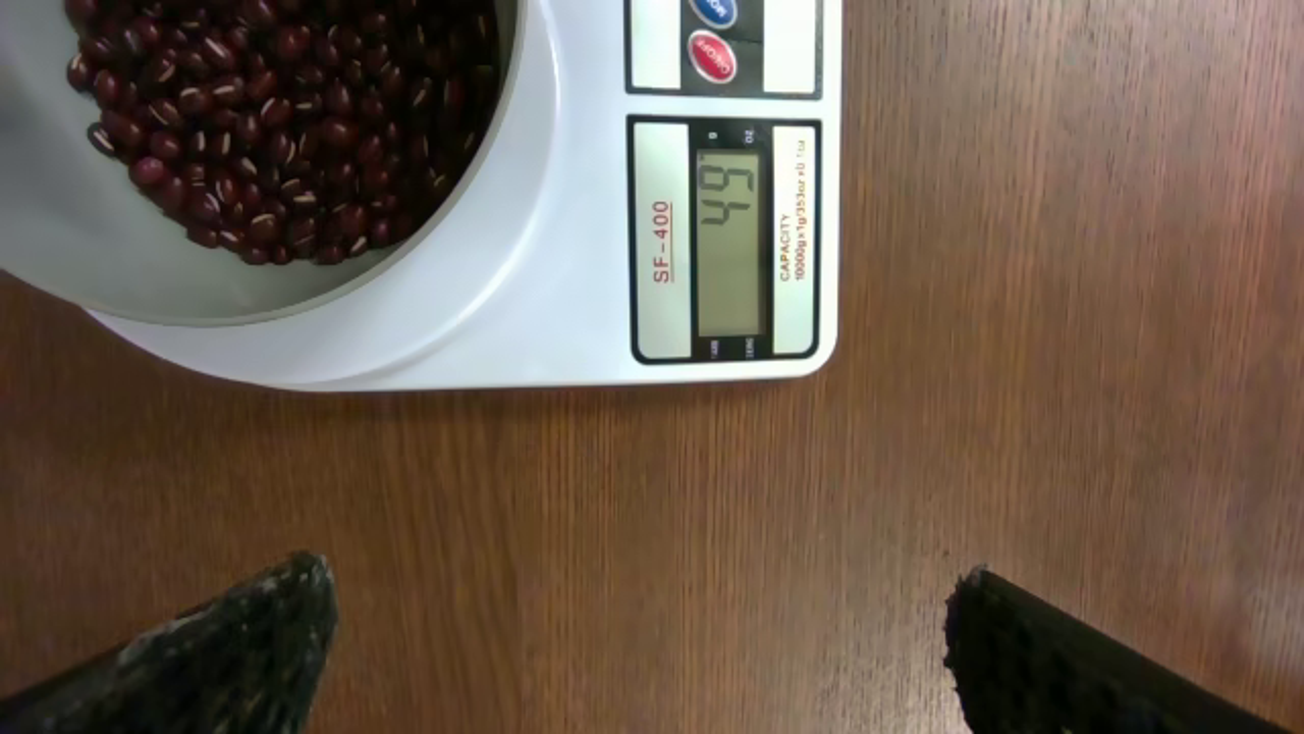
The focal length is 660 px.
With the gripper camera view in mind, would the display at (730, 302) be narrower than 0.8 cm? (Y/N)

N

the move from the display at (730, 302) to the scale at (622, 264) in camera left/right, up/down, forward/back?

left: 3.1 cm, up: 1.0 cm, back: 0.7 cm

